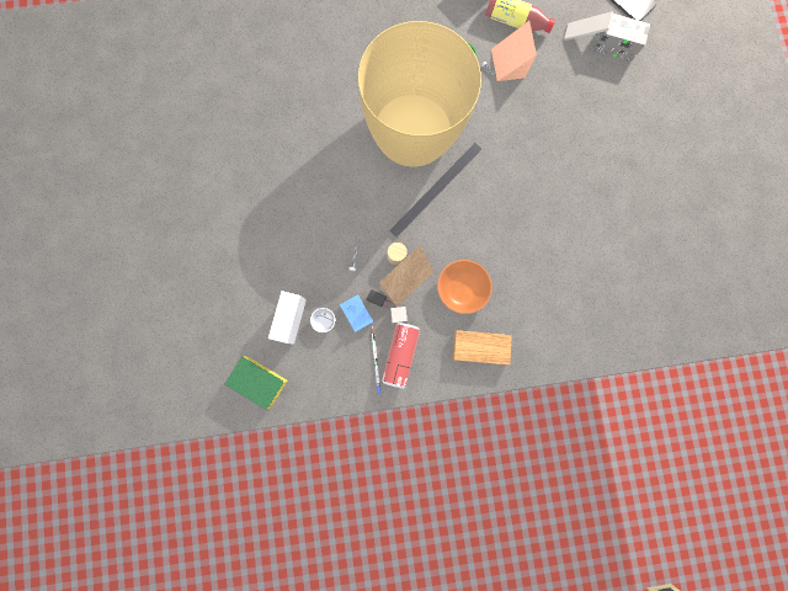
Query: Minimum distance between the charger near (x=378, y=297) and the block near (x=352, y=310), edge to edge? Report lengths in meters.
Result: Approximately 0.011 m
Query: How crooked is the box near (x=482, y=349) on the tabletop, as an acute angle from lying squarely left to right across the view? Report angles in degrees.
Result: Approximately 5 degrees
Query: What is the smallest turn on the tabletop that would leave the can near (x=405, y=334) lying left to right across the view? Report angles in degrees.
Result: Approximately 76 degrees
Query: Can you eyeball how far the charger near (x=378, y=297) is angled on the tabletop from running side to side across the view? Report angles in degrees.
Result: Approximately 26 degrees
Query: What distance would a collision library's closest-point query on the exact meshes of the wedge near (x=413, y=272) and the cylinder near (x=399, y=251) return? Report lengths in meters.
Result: Approximately 0.008 m
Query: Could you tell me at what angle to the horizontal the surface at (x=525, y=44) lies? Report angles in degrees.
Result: Approximately 52 degrees
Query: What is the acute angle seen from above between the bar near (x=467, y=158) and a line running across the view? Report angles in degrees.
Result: Approximately 47 degrees
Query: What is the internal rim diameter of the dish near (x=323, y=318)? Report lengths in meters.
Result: Approximately 0.051 m
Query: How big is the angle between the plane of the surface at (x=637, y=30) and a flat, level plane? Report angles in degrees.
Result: Approximately 0 degrees
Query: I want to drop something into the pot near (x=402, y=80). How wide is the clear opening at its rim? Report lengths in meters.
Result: Approximately 0.233 m
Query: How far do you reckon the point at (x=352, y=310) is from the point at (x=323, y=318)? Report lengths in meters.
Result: Approximately 0.069 m
